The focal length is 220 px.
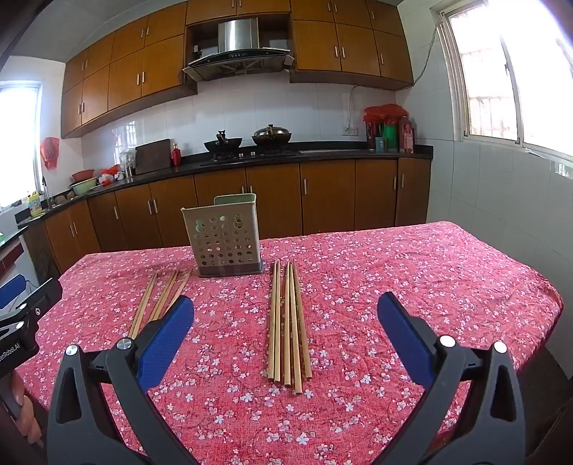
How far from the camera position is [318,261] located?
1.468ft

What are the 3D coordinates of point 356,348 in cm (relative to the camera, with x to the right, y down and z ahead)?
(8.6, 14.3, 23.6)

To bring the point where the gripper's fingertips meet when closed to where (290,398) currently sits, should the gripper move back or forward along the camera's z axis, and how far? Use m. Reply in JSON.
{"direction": "forward", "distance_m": 0.054}

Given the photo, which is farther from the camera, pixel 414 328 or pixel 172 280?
pixel 172 280

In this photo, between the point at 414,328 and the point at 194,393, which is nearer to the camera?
the point at 414,328

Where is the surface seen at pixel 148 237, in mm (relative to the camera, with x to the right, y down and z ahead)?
(-1136, 43, 1569)

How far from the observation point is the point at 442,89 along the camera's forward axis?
1.143m

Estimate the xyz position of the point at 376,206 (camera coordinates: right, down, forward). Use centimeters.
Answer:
(72.1, -20.7, 166.1)

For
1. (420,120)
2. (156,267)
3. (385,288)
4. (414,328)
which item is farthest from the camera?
(420,120)

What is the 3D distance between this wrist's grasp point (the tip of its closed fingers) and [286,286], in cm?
24.3

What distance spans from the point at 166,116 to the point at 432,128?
8.060 ft

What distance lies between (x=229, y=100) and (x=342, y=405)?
2.194m

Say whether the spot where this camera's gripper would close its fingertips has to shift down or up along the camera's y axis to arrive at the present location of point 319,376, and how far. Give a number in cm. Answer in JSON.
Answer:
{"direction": "down", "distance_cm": 12.4}

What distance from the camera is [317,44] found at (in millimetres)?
1301

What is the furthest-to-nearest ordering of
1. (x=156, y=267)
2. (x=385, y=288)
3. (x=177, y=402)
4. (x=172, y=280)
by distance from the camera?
(x=156, y=267), (x=172, y=280), (x=385, y=288), (x=177, y=402)

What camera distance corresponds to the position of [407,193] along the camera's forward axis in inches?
64.50

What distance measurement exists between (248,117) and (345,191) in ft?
3.685

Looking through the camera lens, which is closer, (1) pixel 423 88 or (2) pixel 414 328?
(2) pixel 414 328

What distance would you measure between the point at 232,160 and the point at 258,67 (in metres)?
0.936

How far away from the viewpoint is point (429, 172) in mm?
1581

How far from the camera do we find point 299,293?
344 millimetres

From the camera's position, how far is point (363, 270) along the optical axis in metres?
0.401

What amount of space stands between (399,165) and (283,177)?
3.062ft

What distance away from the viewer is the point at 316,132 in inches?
76.20

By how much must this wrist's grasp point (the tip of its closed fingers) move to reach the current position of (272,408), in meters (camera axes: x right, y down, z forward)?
(-0.015, 0.143, 0.042)

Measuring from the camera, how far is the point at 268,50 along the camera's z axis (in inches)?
48.70

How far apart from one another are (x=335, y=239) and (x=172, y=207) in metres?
1.390
